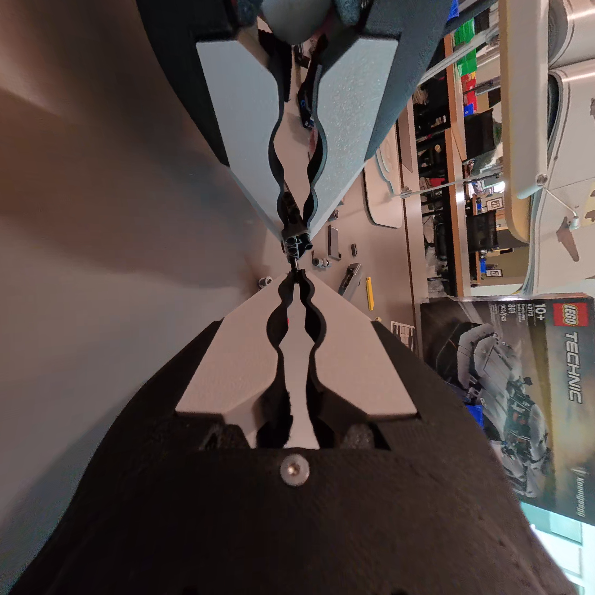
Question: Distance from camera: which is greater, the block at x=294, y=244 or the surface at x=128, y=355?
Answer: The block at x=294, y=244.

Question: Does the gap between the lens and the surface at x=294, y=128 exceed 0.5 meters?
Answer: No.

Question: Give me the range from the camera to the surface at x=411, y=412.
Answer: 0.064 meters.

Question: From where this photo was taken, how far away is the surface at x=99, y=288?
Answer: 0.104 meters.

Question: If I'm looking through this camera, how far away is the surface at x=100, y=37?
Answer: 0.108 meters.

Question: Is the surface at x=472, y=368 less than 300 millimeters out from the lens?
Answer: No.

